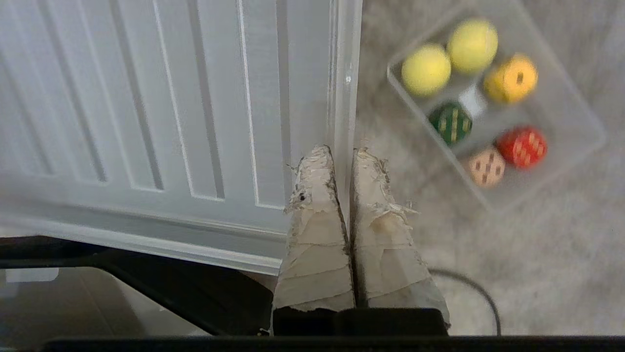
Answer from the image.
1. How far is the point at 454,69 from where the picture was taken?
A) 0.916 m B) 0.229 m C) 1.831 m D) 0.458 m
D) 0.458 m
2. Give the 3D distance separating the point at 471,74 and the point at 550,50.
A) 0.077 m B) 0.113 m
B) 0.113 m
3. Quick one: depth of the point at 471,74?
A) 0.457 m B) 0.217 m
A) 0.457 m
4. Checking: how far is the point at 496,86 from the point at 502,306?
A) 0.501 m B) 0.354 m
B) 0.354 m
